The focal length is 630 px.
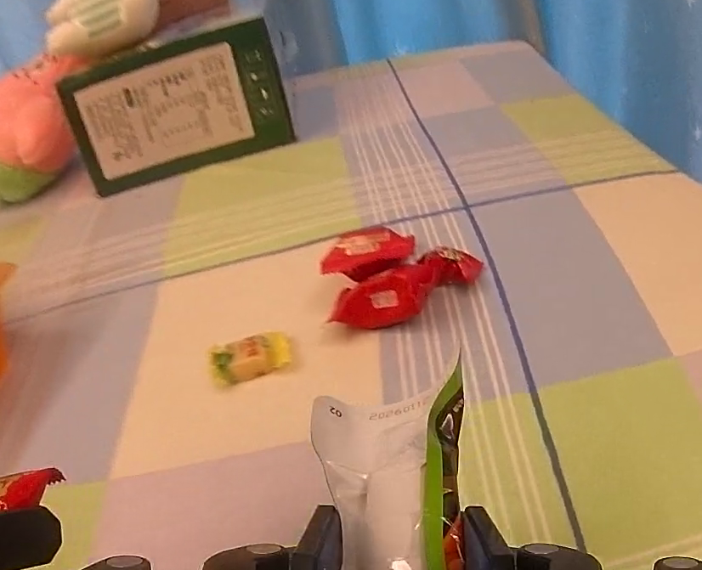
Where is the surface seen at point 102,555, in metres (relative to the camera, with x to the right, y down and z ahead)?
(-0.121, 0.124, 0.266)

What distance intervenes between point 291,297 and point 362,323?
0.213 ft

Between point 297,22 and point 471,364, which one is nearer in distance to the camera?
point 471,364

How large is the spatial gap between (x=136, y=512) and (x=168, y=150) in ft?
1.252

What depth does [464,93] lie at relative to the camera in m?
0.612

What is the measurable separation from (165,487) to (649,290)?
281mm

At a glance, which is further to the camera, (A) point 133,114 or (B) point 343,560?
(A) point 133,114

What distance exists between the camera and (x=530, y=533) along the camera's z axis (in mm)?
232

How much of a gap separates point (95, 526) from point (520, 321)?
0.246 m

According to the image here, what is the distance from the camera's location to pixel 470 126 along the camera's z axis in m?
0.540

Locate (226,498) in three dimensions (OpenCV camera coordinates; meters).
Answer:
(-0.059, 0.098, 0.281)

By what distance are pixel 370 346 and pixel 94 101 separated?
0.380m

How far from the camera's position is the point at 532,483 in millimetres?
251

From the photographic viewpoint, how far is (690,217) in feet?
1.235

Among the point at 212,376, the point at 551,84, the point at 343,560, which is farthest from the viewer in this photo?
the point at 551,84

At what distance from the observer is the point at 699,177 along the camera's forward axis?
811 millimetres

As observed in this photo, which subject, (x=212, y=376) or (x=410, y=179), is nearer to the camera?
(x=212, y=376)

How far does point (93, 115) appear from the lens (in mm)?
549

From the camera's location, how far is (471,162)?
48.5 centimetres

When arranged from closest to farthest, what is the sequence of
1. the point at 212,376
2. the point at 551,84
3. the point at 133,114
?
1. the point at 212,376
2. the point at 133,114
3. the point at 551,84

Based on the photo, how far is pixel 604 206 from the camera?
0.404 metres

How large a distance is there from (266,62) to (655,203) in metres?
0.347

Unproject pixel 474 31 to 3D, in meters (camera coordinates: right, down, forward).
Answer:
(0.161, -0.351, 0.809)
